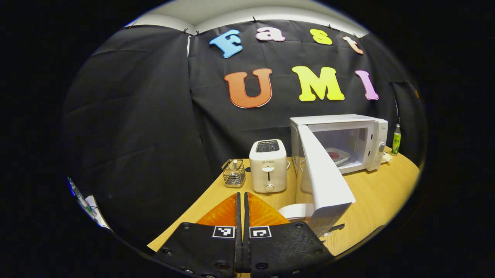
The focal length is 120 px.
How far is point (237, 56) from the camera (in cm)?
65.5
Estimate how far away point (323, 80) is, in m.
0.618
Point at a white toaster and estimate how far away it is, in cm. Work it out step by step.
Location: (267, 155)
Edges: (250, 167), (287, 164)
Size in the image = sqrt((287 - 250)^2 + (167 - 164)^2) = 37 px
Physical size: about 11.2 cm
Depth = focal length * physical size / size in the image = 120 * 11.2 / 37 = 36.3 cm
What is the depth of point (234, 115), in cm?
73.6
